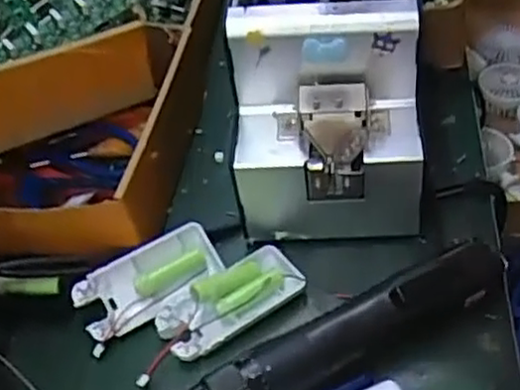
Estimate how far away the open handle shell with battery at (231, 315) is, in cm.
44.6
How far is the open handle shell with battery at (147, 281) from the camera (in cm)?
45.9
